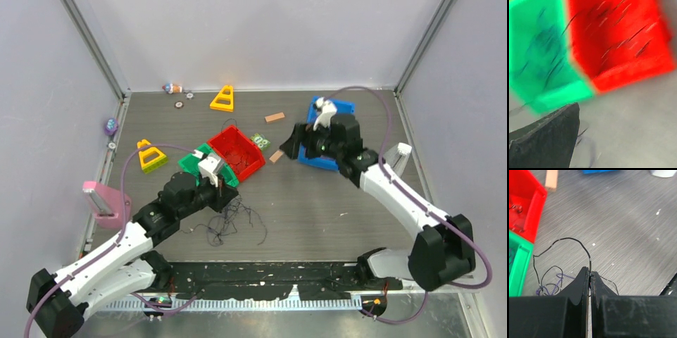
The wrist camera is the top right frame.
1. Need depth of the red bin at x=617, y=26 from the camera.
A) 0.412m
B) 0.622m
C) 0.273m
A
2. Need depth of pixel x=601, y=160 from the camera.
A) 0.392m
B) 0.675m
A
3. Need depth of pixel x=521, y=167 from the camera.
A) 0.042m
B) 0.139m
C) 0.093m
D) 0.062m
C
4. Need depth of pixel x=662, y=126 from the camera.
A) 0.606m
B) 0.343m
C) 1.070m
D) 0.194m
B
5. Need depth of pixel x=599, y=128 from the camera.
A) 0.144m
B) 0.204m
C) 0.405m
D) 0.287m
C
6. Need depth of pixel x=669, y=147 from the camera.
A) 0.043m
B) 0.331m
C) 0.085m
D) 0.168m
B
